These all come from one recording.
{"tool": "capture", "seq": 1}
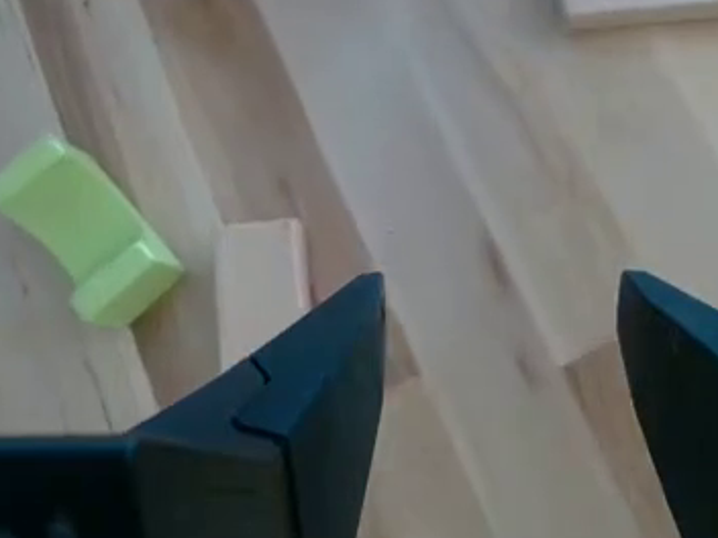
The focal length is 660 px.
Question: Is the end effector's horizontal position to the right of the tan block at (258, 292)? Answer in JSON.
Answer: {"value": true}

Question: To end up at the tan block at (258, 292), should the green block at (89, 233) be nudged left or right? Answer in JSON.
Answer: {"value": "right"}

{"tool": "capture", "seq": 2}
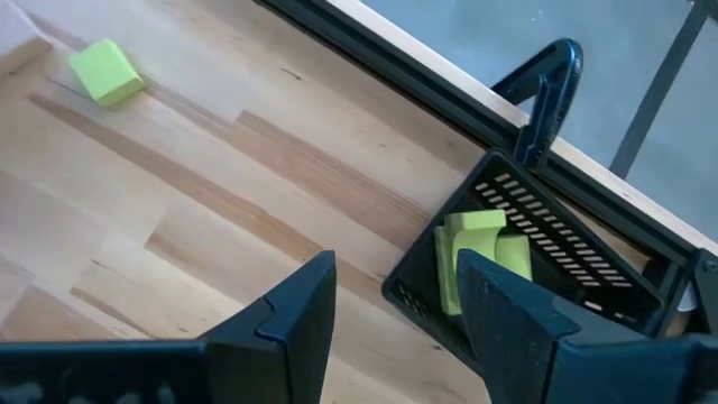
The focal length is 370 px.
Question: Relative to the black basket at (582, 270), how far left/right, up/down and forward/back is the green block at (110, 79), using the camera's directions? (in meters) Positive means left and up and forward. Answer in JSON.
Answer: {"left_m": 0.318, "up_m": 0.128, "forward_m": -0.033}

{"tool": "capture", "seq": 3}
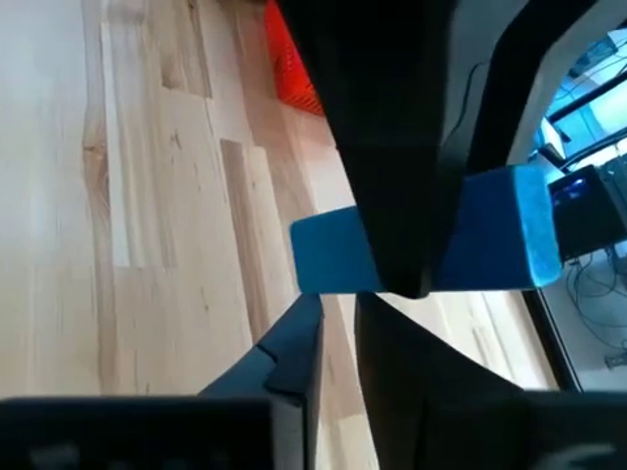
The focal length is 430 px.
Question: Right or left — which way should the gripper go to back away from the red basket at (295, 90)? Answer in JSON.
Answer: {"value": "right"}

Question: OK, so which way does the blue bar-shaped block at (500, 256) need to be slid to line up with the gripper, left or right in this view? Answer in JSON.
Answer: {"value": "left"}

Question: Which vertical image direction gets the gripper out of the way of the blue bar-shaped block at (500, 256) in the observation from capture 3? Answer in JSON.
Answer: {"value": "down"}

